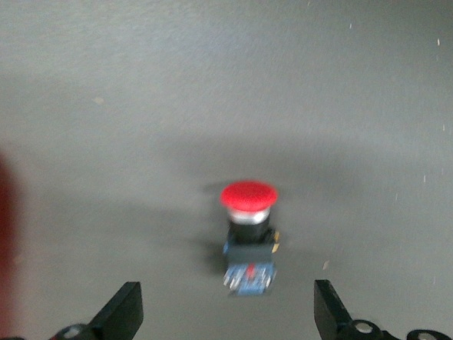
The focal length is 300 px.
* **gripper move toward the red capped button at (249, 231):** Right 0.5 inches / up 1.1 inches / forward 1.8 inches
